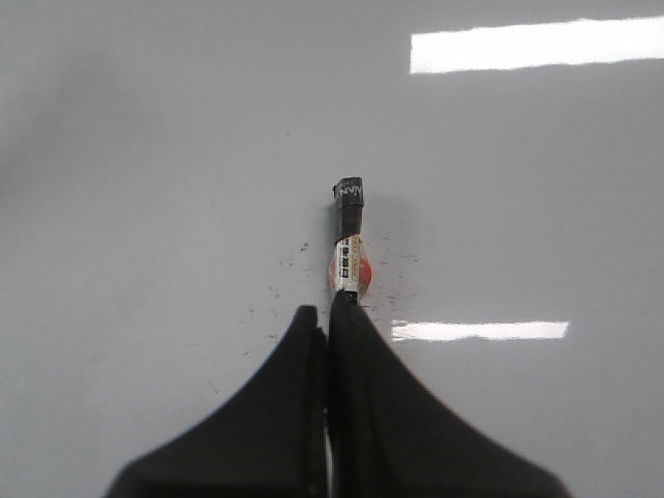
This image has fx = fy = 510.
Say which is more distant from the camera: the marker at (350, 233) or the whiteboard at (157, 156). -> The whiteboard.
Which is farther from the spot the photo was taken from, pixel (491, 44) or pixel (215, 420)? -> Pixel (491, 44).
Now determine: pixel (92, 75) or pixel (194, 374), which is farther from the camera? -> Pixel (92, 75).
Estimate the camera's range to pixel (488, 83). -> 39.2 centimeters.
Quick one: depth of pixel (498, 286)? -> 35.3 centimeters.
How much distance separates the camera from pixel (85, 222)? -> 38.3 centimeters.
